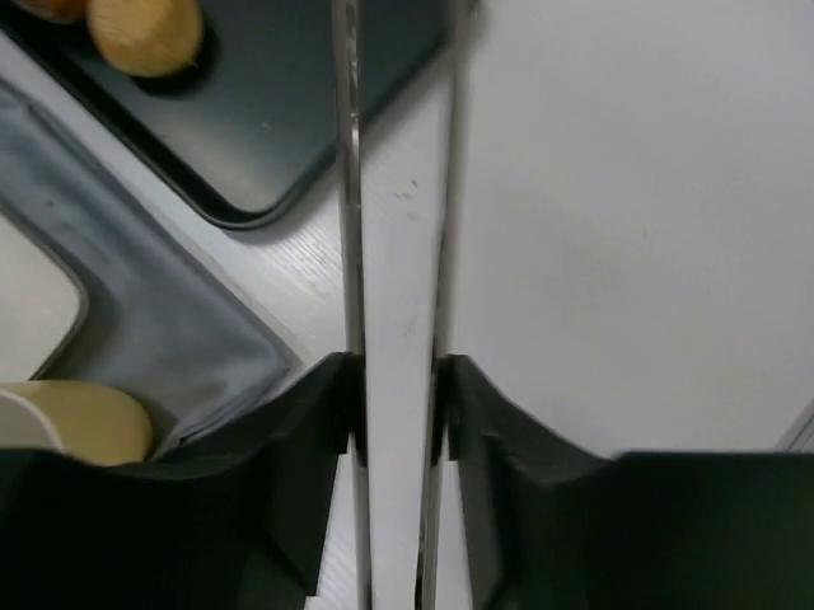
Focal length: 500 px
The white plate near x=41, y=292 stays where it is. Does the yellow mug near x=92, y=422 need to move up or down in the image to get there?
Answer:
Up.
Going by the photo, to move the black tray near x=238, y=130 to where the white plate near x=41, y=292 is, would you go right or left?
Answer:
Left.
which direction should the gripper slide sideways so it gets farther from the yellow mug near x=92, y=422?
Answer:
Right.
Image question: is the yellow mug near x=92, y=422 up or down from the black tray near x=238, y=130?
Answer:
Down.
